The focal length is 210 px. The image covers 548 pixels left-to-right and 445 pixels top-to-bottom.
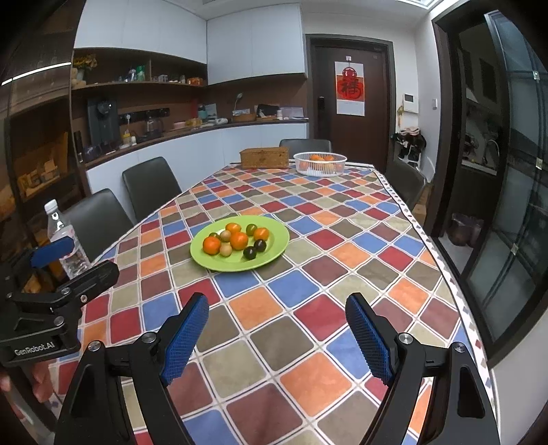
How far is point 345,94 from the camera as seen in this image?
188.9 centimetres

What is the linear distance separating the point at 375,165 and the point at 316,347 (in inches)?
98.04

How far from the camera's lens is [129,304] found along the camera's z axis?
0.308 meters

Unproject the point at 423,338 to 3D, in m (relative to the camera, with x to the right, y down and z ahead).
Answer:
(0.215, 0.151, 0.229)

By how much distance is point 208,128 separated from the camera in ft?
5.745

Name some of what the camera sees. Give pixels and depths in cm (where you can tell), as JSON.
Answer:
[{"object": "white basket", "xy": [319, 163], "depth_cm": 85.2}, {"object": "wicker box", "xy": [264, 157], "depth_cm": 103.2}, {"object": "water bottle", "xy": [72, 262]}, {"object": "green plate", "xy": [274, 252], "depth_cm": 40.7}]

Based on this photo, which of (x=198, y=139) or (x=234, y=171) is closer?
(x=234, y=171)

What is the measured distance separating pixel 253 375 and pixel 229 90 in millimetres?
2543

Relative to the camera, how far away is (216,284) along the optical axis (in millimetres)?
359

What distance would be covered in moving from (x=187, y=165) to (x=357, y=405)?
172.0cm

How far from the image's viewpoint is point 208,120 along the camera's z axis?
2.089m

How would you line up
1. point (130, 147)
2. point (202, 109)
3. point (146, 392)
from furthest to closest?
1. point (202, 109)
2. point (130, 147)
3. point (146, 392)

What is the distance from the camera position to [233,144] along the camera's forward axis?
2.013 meters

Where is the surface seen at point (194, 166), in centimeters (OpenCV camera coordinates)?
(-68.2, -57.0, 159.1)

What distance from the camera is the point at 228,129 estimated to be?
76.16 inches

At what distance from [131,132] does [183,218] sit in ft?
4.407

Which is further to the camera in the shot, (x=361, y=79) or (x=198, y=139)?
(x=361, y=79)

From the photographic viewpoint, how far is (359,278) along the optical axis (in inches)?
13.96
